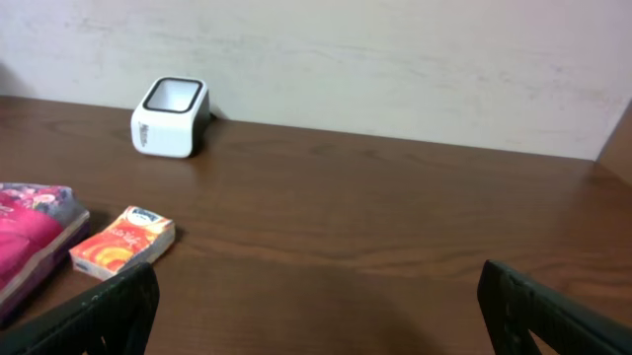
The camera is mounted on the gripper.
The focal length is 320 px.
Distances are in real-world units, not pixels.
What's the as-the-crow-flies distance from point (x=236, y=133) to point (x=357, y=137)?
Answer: I'd say 0.216 m.
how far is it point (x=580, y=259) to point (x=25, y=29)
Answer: Approximately 0.871 m.
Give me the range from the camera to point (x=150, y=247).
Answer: About 0.286 m from the camera.
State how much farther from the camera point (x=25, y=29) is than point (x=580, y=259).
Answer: 0.177 m farther.
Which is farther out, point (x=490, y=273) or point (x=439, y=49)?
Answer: Point (x=439, y=49) is deeper.
